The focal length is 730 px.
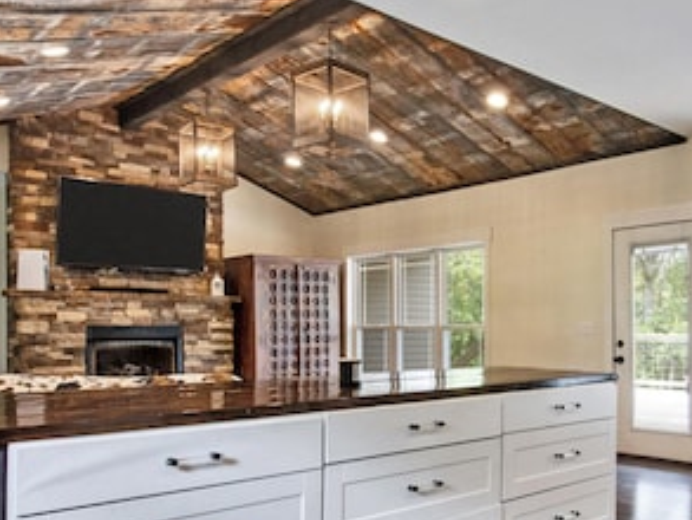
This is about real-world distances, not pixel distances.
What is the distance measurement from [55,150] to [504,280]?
14.7 feet

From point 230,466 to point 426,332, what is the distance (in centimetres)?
624

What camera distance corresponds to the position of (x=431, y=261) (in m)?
8.19

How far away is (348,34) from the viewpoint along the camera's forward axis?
18.1ft

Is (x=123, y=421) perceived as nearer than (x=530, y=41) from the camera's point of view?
Yes

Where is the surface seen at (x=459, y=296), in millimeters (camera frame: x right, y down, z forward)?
(1259, 409, 7802)

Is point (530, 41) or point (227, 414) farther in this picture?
point (530, 41)

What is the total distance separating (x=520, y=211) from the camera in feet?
23.1

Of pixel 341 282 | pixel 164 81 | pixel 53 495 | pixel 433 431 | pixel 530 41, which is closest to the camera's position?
pixel 53 495

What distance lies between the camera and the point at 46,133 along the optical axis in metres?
7.50

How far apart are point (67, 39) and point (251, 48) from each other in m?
1.20

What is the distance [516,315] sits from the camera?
22.9 feet

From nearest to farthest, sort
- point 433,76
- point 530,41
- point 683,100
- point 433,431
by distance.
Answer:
point 433,431 < point 530,41 < point 683,100 < point 433,76

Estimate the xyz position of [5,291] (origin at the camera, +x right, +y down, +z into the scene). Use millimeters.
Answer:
(-2986, 327, 7050)

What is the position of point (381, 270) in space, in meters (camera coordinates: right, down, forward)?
(0.47, 0.15, 8.86)

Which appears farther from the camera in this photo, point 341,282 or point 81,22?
point 341,282

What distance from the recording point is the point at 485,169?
23.7 ft

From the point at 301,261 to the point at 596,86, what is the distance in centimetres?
465

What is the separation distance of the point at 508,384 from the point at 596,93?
271 centimetres

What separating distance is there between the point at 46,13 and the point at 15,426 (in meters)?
3.18

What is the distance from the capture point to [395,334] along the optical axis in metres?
8.63

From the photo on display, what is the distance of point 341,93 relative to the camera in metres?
4.03

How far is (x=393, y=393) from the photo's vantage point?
2.60 metres
